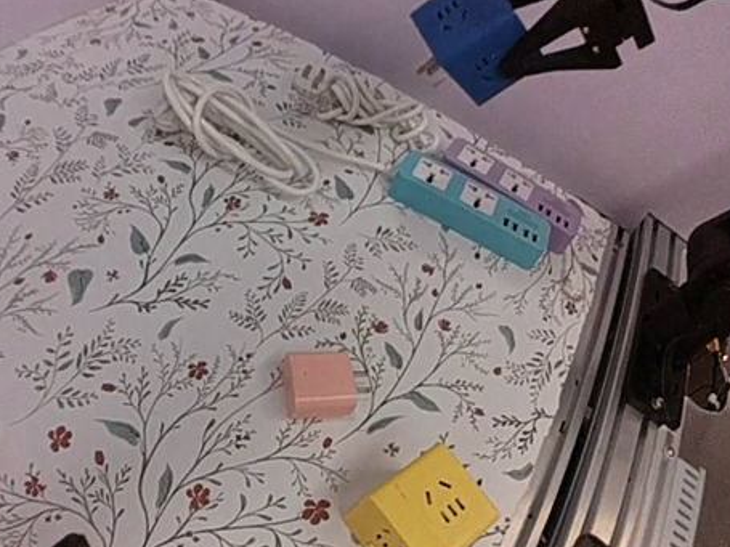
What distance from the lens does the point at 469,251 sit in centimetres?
50.6

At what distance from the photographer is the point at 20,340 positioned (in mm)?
324

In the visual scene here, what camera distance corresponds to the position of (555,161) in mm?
684

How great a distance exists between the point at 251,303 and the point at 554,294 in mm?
286

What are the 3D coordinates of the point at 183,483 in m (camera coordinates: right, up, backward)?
(-0.110, -0.128, -0.304)

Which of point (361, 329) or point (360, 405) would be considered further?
point (361, 329)

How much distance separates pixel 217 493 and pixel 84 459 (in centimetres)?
8.6

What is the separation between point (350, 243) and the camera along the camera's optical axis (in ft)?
1.537

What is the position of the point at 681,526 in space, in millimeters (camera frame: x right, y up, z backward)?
(273, -210, -379)

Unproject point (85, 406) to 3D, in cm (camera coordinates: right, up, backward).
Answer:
(-17.9, -8.5, -31.3)

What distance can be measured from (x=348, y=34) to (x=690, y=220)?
527mm

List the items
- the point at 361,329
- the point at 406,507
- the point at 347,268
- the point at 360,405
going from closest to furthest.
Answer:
the point at 406,507 → the point at 360,405 → the point at 361,329 → the point at 347,268

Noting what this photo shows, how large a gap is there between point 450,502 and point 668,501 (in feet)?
0.808

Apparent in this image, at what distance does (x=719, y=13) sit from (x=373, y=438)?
1.841 feet

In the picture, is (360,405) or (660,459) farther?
(660,459)

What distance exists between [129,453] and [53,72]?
0.436 m

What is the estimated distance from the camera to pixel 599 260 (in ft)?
1.833

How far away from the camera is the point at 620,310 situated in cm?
54.5

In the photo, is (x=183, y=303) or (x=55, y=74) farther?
(x=55, y=74)

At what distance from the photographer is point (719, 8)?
46.4 centimetres

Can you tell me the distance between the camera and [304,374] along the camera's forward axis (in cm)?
34.7

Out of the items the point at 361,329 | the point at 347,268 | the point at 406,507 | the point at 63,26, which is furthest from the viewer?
the point at 63,26

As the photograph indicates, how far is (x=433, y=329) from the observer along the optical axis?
0.435m
